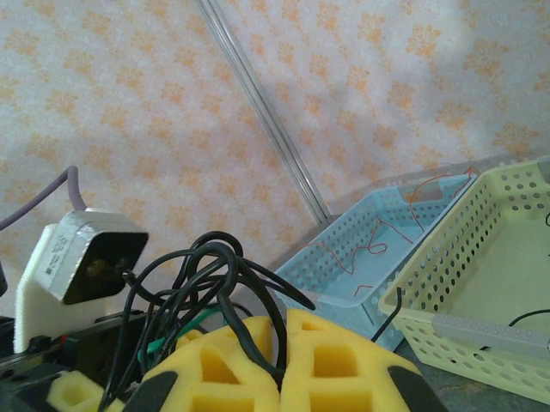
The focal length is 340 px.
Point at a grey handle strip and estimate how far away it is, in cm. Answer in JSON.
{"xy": [512, 339], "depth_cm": 22.1}
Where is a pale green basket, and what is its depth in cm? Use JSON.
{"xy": [478, 274], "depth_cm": 40.9}
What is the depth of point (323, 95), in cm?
71.7
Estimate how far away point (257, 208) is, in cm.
84.3
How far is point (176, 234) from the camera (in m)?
0.739
